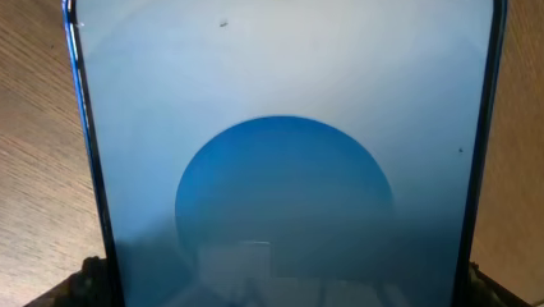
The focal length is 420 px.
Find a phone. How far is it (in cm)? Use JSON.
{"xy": [285, 70], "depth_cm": 7.1}
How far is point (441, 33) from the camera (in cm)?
6.8
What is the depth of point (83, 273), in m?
0.083
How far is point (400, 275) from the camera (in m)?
0.083
